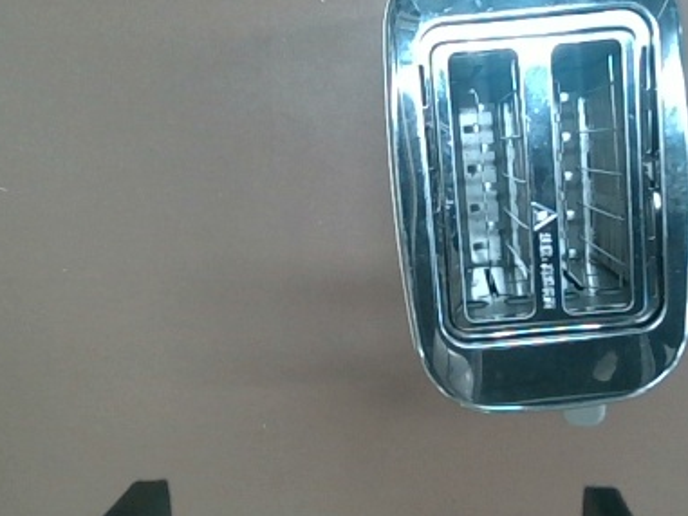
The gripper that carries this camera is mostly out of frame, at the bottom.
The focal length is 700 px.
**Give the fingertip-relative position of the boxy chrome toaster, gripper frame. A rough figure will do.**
right 3 inches / up 4 inches / forward 8 inches

